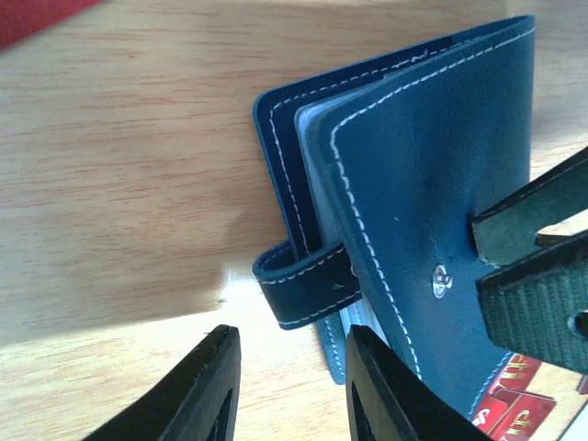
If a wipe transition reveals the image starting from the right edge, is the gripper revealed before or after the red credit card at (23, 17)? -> Before.
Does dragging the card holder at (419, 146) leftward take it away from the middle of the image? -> No.
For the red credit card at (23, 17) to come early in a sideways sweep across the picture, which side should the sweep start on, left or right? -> Left.
